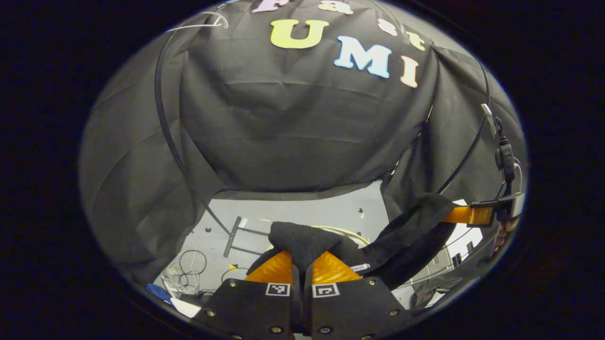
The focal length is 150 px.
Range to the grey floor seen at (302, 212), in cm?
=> ~104 centimetres
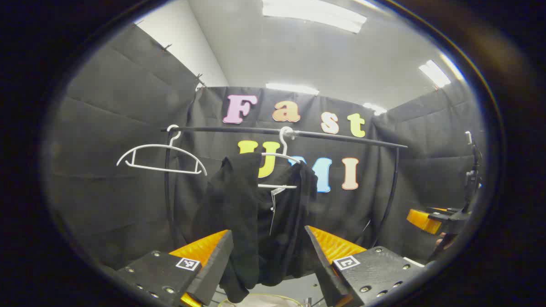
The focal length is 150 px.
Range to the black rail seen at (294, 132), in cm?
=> ~42 centimetres
